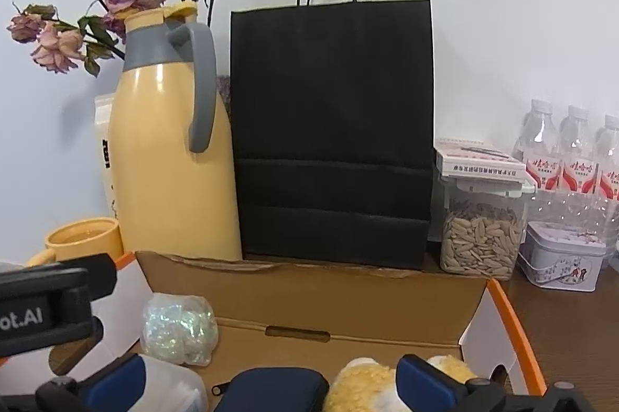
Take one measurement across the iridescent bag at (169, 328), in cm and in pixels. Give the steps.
Actual size: about 6.0 cm
Edges: (143, 327), (218, 332)
Apparent size = sqrt((218 - 143)^2 + (332 - 327)^2) = 75 px
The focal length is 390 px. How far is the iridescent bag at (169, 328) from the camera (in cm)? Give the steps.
Depth = focal length * actual size / apparent size = 390 * 6.0 / 75 = 31.2 cm
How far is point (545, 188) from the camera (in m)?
0.42
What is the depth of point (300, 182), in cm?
48.1
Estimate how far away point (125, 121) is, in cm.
35.9
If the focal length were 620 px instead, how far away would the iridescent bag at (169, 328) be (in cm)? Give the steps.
Depth = focal length * actual size / apparent size = 620 * 6.0 / 75 = 49.6 cm
